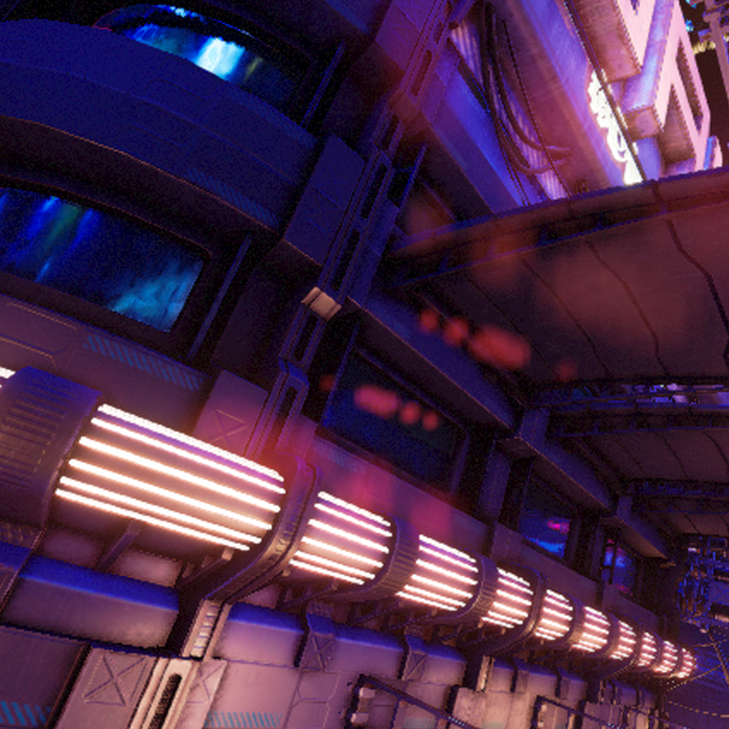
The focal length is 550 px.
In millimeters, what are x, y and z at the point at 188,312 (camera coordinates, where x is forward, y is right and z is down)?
(5969, -1770, -535)

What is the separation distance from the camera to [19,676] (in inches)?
174

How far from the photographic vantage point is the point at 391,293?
7.07 meters

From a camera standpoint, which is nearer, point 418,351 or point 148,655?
point 148,655

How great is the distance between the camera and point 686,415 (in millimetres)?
8484

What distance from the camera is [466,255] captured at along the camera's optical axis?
6.60 metres

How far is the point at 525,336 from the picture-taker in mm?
7870

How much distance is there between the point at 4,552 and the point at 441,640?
5.59m

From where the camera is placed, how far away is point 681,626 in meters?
46.6

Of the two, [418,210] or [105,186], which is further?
[418,210]

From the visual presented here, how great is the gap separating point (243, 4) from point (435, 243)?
12.3ft

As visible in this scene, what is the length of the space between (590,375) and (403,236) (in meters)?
3.72

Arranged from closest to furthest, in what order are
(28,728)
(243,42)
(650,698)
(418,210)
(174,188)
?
(28,728)
(174,188)
(243,42)
(418,210)
(650,698)

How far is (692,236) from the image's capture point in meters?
5.03

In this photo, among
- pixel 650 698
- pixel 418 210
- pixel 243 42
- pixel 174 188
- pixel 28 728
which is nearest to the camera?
pixel 28 728

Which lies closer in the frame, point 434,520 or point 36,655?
point 36,655

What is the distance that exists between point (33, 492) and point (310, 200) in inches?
147

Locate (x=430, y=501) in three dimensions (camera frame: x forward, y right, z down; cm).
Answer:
(770, 98, 194)

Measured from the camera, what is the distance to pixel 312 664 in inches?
239

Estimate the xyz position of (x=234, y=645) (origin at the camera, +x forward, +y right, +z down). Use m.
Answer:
(5.55, -1.24, 2.77)

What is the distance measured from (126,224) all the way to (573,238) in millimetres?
4650

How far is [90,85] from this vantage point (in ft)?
19.2

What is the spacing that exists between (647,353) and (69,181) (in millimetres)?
7222
